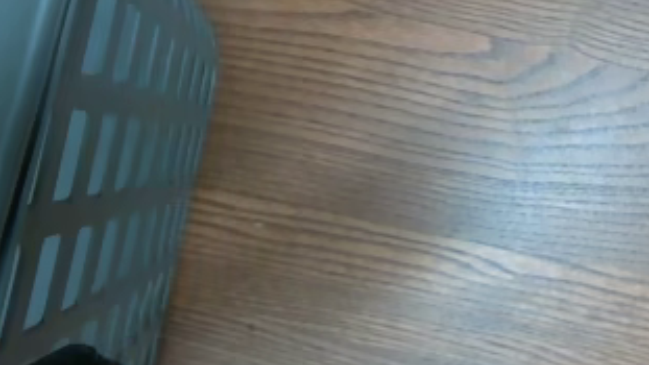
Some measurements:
Looking at this photo, is the spot at pixel [74, 147] farther from the camera than the spot at pixel [439, 290]? Write 1 for yes and 0 for no. Answer: 0
Looking at this photo, is the spot at pixel [78, 88] farther from the camera than the spot at pixel [595, 136]? Write 1 for yes and 0 for no. Answer: 0
In three-dimensional space, how far apart are the spot at pixel [439, 290] and the spot at pixel [589, 63]? Answer: About 16.4cm.
How far is it from the spot at pixel [366, 178] over to the spot at pixel [595, 136]? Answer: Approximately 14.0cm.
Compute the depth of the spot at pixel [272, 290] in camera coordinates. Answer: The spot at pixel [272, 290] sits about 41.4cm away.
